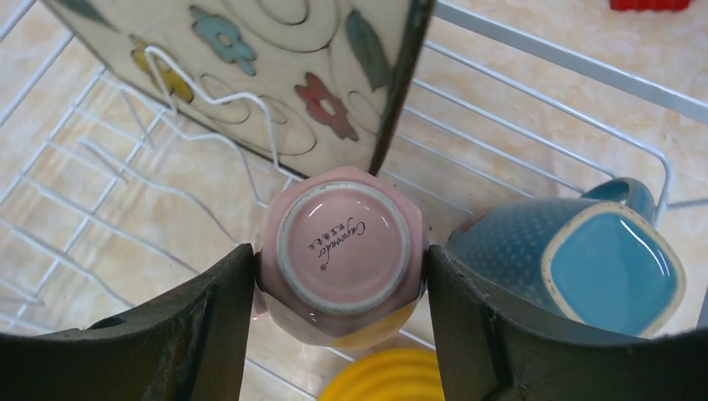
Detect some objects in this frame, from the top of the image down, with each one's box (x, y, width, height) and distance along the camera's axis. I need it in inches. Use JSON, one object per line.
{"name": "floral ceramic tile", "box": [44, 0, 390, 176], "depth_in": 5.9}
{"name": "blue mug", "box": [446, 178, 239, 159], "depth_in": 5.3}
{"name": "yellow plastic object", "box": [319, 348, 125, 53], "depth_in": 8.0}

